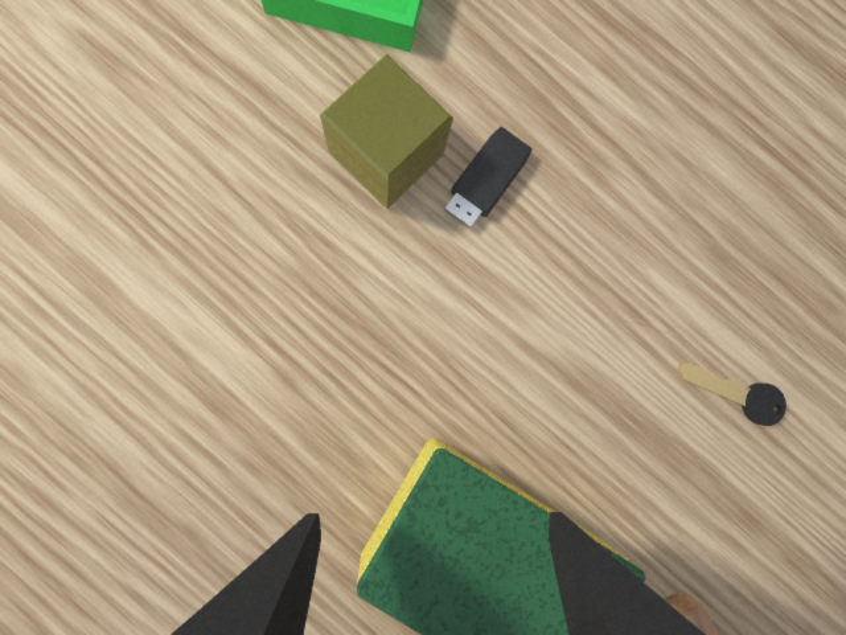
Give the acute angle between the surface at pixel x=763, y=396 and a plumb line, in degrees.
~90°
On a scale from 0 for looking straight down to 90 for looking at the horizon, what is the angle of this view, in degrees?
~8°
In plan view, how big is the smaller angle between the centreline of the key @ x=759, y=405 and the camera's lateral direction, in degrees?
~14°
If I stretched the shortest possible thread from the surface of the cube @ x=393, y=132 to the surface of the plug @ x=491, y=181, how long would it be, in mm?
~12 mm
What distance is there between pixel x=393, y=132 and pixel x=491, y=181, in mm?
~53 mm
